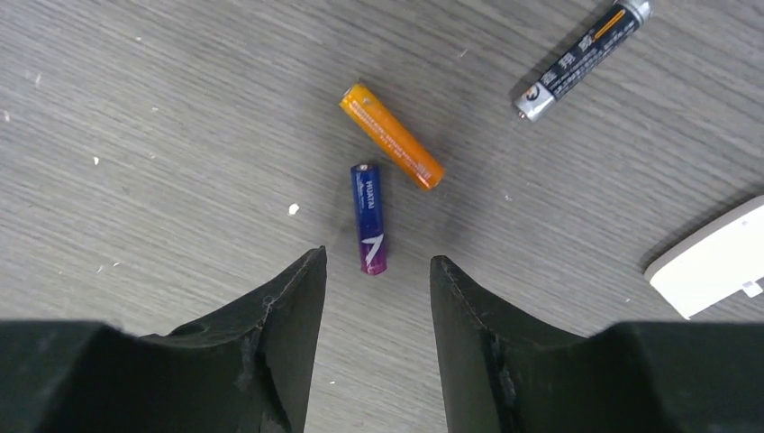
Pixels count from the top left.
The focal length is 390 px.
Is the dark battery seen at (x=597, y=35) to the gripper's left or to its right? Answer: right
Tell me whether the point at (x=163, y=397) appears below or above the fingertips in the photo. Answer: below
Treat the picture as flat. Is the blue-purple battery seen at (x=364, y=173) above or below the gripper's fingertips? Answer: above
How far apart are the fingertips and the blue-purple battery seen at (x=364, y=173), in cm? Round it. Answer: about 3cm
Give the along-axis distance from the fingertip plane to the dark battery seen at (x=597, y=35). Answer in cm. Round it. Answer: about 3cm
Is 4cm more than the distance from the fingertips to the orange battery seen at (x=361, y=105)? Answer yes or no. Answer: no
